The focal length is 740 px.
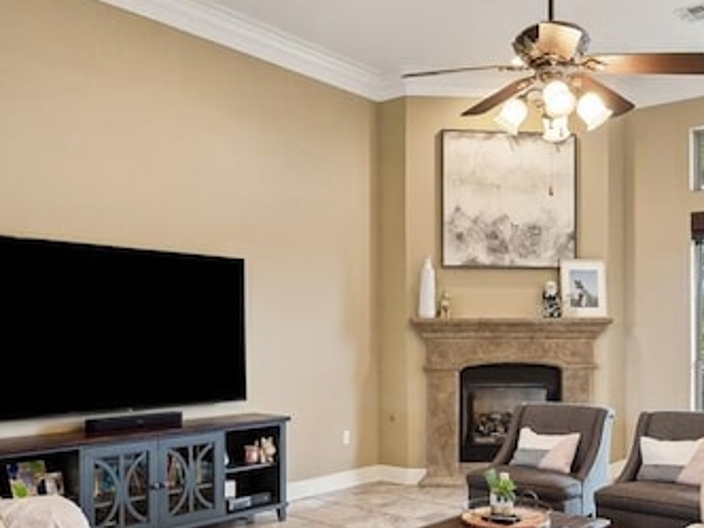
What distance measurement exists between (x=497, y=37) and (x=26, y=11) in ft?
10.5

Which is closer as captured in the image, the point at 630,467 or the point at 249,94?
the point at 630,467

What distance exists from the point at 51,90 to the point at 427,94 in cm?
314

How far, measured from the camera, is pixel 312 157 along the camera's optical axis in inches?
250

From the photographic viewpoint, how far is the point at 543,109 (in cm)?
326

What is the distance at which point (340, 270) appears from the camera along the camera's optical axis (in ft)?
21.3

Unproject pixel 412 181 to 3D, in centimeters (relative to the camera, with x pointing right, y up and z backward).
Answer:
(56, 72, -663)

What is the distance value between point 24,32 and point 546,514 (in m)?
4.03

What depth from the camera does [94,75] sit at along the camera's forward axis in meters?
5.01

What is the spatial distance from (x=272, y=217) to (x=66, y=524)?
3.45 meters

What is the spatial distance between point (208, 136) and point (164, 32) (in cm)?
73

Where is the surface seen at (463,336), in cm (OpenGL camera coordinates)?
(99, -64, -643)

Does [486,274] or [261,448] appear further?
[486,274]

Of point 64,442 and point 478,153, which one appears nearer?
point 64,442

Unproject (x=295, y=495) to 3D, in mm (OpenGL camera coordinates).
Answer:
(-442, -1877, -5932)

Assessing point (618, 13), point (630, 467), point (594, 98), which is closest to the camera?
point (594, 98)

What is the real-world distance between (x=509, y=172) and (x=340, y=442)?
281cm

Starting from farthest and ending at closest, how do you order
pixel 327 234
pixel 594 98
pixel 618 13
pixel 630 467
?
pixel 327 234 > pixel 618 13 > pixel 630 467 > pixel 594 98

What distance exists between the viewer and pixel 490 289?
654 cm

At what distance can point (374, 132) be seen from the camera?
6925mm

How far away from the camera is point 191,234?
5.45 m

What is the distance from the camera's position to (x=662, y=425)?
14.2 ft

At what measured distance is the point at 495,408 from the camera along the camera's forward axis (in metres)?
6.59
